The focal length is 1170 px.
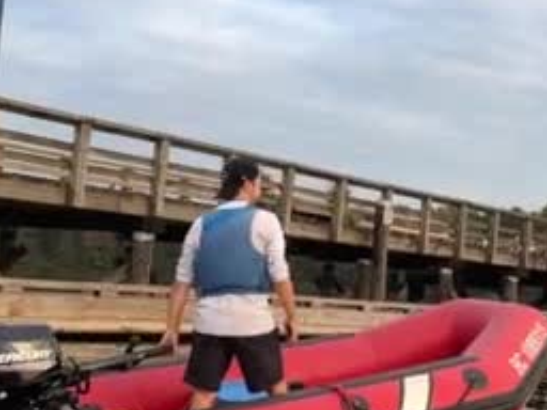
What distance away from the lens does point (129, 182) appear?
17.4 metres

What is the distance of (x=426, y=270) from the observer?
28.0m

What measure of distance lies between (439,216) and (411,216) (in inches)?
54.2

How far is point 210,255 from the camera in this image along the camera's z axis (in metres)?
5.99

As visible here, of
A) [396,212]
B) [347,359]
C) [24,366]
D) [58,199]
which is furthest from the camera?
[396,212]

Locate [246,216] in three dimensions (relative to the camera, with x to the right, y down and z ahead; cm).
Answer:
(-13, 6, 597)

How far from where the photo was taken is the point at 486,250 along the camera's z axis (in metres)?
26.9

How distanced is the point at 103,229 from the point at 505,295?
12.7 metres

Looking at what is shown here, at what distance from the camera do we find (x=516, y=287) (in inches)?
1117

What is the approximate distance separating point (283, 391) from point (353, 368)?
6.53 feet

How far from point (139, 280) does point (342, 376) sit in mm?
10419

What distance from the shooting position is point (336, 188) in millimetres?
21394

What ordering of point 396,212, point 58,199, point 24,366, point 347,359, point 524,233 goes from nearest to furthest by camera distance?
point 24,366 → point 347,359 → point 58,199 → point 396,212 → point 524,233

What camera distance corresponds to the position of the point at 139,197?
57.7ft

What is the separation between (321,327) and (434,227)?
796 centimetres

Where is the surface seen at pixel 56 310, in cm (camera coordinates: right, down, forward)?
(-261, 128, 1430)

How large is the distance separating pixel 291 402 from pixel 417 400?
84 cm

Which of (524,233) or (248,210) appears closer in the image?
(248,210)

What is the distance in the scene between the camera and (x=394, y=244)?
2366cm

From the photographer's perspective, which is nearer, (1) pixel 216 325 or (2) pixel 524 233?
(1) pixel 216 325

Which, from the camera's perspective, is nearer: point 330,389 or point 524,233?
point 330,389

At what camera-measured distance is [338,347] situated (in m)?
8.06

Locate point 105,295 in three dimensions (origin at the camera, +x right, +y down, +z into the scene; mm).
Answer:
(-2120, 1155, 15001)
